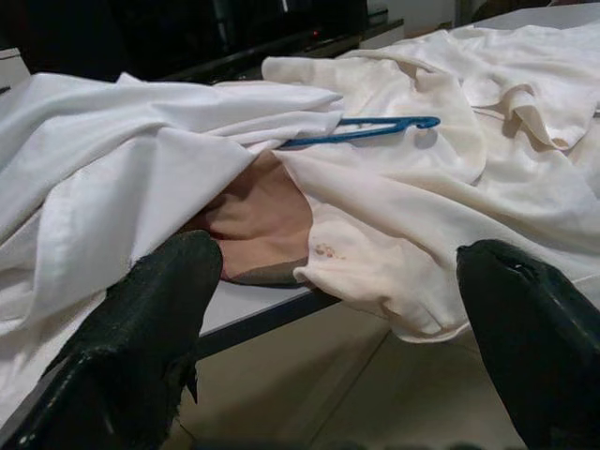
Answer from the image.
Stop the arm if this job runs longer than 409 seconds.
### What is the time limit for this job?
409 seconds.

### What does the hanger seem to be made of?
It looks like plastic.

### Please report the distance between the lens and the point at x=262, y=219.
approx. 23.6 cm

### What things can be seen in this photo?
Several cloths or garments, a hanger, a table, a tiled floor and two gripper fingers.

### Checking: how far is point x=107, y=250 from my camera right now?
approx. 20.6 cm

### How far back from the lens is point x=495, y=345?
approx. 8.2 cm

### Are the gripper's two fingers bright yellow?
No, they are black or very dark.

